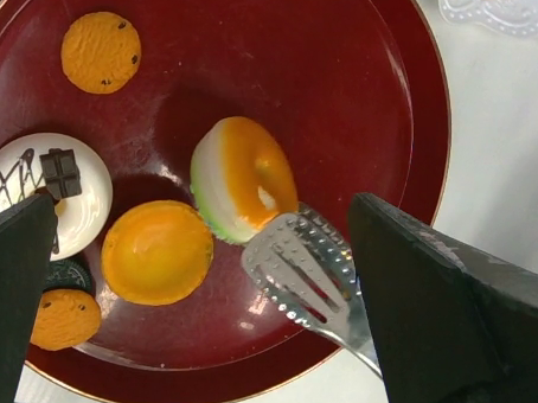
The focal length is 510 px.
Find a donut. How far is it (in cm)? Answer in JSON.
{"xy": [242, 178], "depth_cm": 25.1}
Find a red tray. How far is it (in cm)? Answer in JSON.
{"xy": [266, 6], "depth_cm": 29.5}
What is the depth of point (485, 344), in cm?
7.7
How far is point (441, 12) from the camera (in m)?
0.320
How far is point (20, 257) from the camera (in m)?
0.120
